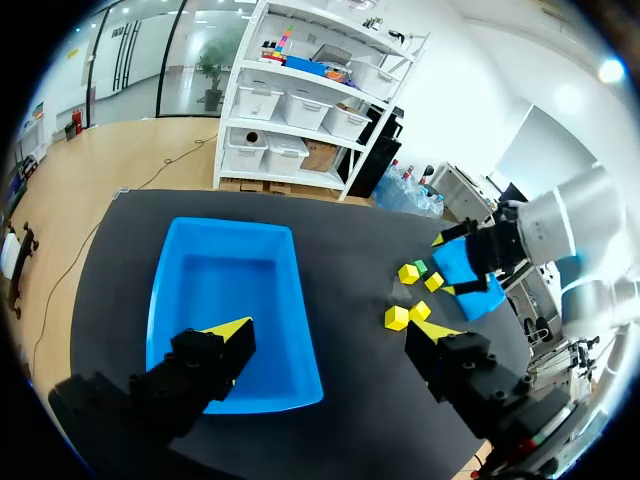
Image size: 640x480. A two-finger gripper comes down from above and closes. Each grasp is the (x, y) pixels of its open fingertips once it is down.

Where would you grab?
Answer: [[394, 269], [418, 285]]

